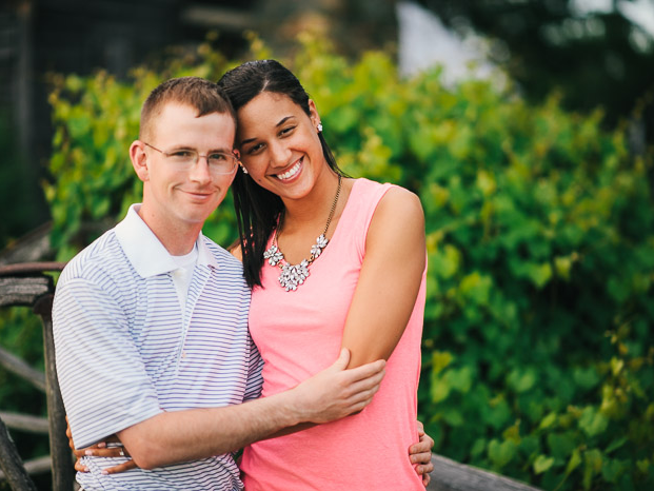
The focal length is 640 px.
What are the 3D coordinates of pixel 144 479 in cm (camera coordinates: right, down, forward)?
(-46, 59, 160)

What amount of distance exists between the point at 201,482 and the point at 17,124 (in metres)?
7.54

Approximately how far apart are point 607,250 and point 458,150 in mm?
1076

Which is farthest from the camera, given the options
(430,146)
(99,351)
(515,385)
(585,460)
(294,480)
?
(430,146)

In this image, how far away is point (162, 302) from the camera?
164 centimetres

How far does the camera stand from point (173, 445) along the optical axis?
1468 millimetres

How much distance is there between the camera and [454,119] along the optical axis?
4.16 metres

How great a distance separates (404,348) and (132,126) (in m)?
1.98

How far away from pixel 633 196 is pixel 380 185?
3.09 metres

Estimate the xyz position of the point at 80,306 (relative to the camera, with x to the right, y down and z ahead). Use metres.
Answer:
(-0.57, 0.14, 1.48)

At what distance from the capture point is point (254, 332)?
1912 millimetres

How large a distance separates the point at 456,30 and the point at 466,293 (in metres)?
14.2

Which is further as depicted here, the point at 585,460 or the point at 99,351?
the point at 585,460

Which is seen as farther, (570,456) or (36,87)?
(36,87)

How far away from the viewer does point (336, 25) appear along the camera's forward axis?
10403 mm

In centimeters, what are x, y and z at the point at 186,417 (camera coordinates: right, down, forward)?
(-33, 41, 150)

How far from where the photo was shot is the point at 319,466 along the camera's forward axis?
5.97 ft

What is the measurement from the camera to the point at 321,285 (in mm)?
1853

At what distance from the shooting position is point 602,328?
379 cm

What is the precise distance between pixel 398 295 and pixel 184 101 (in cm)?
76

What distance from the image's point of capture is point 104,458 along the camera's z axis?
1592 millimetres

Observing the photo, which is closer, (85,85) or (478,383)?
(478,383)

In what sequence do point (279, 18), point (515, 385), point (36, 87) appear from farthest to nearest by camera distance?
point (279, 18)
point (36, 87)
point (515, 385)
